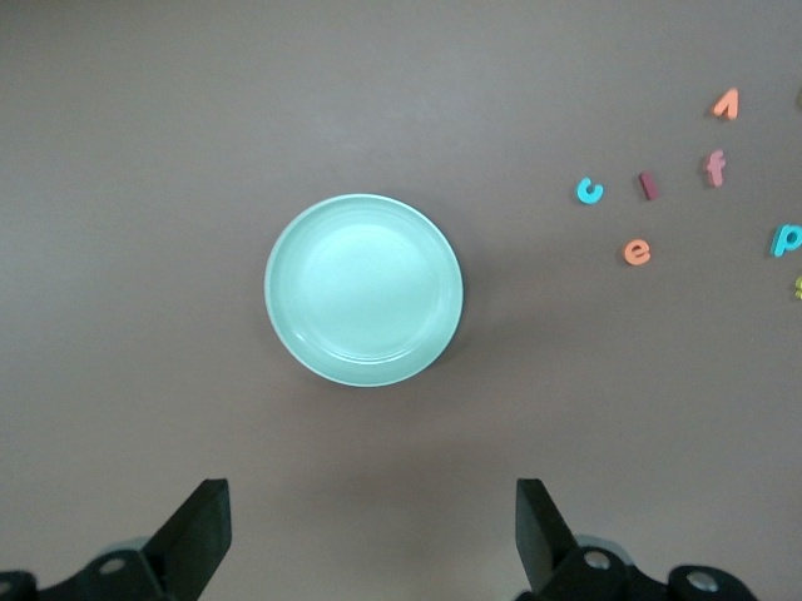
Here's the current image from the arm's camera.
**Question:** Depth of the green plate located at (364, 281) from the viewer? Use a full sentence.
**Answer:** The green plate located at (364, 281) is at a depth of 503 millimetres.

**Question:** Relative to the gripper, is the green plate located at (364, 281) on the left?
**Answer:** yes

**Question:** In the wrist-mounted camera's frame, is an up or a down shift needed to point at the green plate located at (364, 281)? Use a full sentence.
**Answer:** In the camera picture, the vertical way to aim at the green plate located at (364, 281) is up.

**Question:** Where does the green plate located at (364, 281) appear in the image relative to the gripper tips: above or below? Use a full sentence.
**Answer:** In the image, the green plate located at (364, 281) is above the gripper tips.

